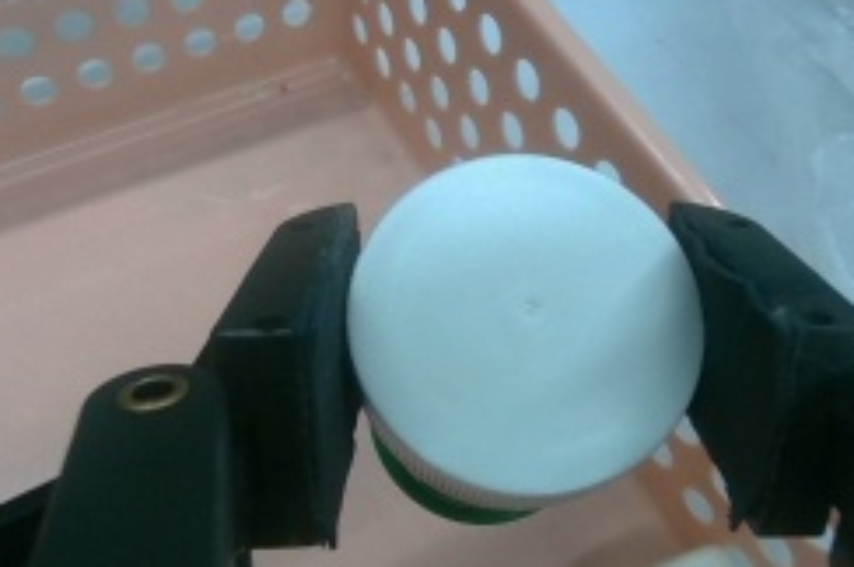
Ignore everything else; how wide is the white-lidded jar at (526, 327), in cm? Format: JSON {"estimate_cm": 3.7}
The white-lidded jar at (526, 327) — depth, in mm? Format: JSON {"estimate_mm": 76}
